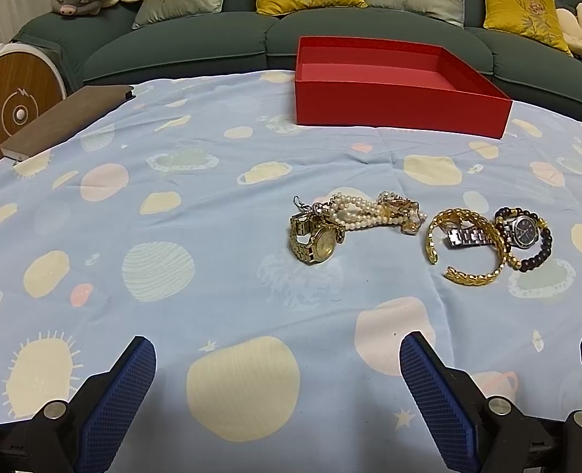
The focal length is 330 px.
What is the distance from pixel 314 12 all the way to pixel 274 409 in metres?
1.19

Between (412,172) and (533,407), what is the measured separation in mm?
203

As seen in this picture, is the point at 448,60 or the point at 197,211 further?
the point at 448,60

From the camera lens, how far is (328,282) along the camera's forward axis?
0.19 meters

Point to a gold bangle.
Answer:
[467,247]

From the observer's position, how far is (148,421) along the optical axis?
0.432 ft

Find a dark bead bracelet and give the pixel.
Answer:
[539,252]

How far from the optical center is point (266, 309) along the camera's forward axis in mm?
179

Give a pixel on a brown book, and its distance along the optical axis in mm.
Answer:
[63, 121], 387 mm

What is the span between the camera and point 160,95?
432 millimetres

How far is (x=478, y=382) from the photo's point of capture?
138mm

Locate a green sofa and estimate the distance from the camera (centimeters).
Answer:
(197, 40), 89.3 centimeters

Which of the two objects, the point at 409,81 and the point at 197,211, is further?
the point at 409,81

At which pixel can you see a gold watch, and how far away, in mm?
(314, 240), 197 mm

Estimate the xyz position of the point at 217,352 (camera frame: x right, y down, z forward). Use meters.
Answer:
(-0.037, 0.058, 0.157)

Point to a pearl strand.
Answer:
(362, 212)

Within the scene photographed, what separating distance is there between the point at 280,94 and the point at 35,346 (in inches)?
14.72

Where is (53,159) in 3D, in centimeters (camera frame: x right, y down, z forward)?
(-28.7, -9.7, 32.3)

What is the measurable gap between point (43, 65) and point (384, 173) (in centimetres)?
120.9

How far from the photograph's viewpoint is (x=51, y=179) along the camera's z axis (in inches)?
11.62

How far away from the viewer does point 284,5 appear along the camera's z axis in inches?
40.30

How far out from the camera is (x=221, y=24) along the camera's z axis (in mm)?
925
